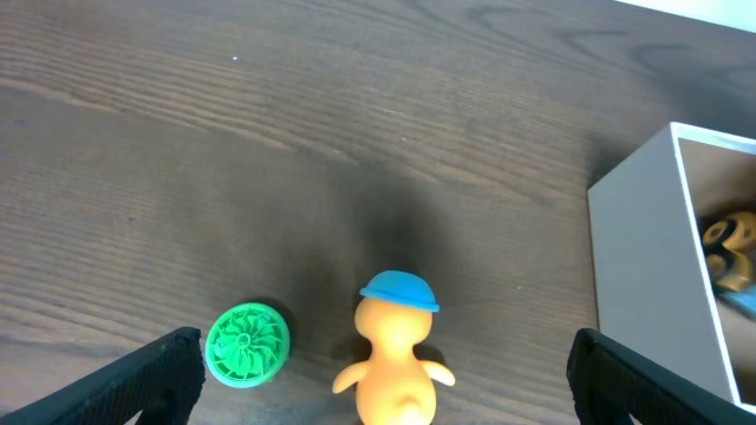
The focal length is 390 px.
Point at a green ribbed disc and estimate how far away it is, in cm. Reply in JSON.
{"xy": [247, 346], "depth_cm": 24.1}
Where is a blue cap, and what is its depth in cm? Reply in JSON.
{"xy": [401, 288], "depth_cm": 25.0}
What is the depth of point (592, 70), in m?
0.439
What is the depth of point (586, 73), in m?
0.435
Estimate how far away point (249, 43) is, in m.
0.393
